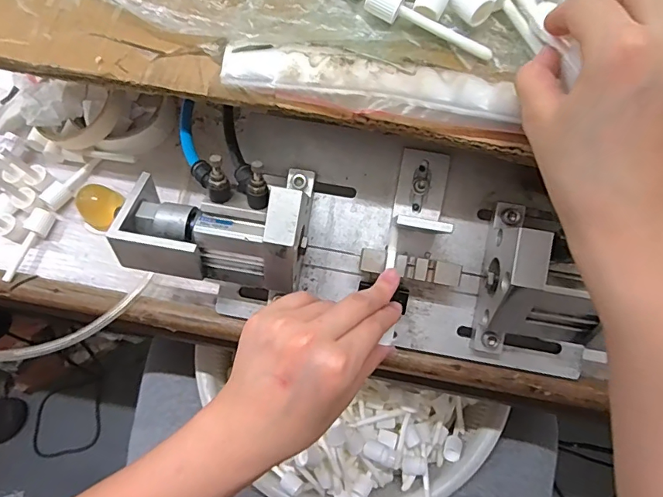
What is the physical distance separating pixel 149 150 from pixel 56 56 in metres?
0.129

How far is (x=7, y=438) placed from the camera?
1005 millimetres

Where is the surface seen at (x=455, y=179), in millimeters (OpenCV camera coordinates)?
(94, -53, 351)

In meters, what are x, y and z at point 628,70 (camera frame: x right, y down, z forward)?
(0.113, -0.068, 0.175)

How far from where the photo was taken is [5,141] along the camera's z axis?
0.402m

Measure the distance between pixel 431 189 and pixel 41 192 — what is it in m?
0.328

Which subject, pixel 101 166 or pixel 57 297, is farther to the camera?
pixel 101 166

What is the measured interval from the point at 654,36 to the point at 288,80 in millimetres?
177

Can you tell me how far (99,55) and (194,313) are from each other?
0.198 metres

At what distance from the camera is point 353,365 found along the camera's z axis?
0.250 m

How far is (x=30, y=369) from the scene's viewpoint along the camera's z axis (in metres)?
1.011

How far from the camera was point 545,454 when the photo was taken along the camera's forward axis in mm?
546

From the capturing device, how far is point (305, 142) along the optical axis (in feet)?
1.163

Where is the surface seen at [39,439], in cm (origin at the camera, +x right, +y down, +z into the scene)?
(-64.4, 42.0, 102.0)

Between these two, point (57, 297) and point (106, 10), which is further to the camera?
point (57, 297)

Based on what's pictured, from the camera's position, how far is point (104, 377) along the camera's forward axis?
103.9 cm

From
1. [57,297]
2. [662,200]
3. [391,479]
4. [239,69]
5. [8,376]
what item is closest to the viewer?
[662,200]

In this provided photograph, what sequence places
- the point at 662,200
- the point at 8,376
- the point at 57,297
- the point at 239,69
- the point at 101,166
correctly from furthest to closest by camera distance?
the point at 8,376
the point at 101,166
the point at 57,297
the point at 239,69
the point at 662,200

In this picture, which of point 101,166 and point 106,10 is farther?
point 101,166

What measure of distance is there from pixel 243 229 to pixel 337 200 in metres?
0.088

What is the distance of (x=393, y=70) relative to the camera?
0.266 metres

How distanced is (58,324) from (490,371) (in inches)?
38.08

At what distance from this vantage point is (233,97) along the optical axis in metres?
0.281
